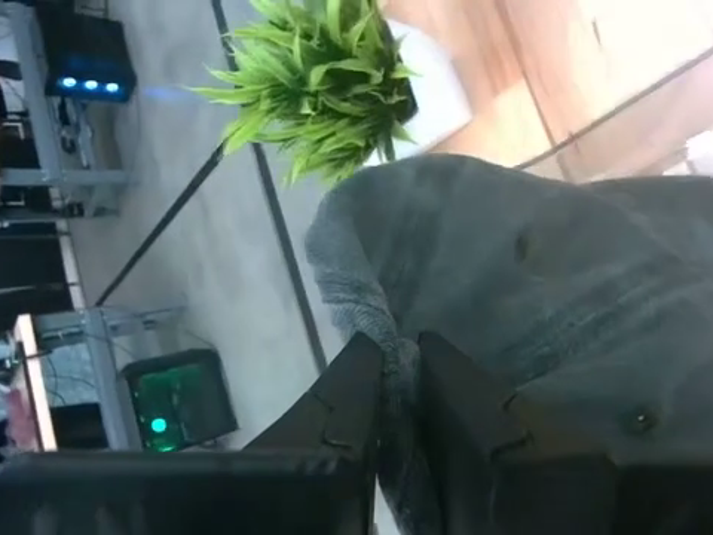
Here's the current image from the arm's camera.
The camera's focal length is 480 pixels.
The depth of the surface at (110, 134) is 11.8 ft.
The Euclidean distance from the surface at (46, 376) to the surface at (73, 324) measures 1.0 ft.
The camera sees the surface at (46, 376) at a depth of 8.5 ft.
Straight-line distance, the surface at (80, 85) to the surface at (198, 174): 3.9 ft.
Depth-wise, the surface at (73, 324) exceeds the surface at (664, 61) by 8.0 ft.
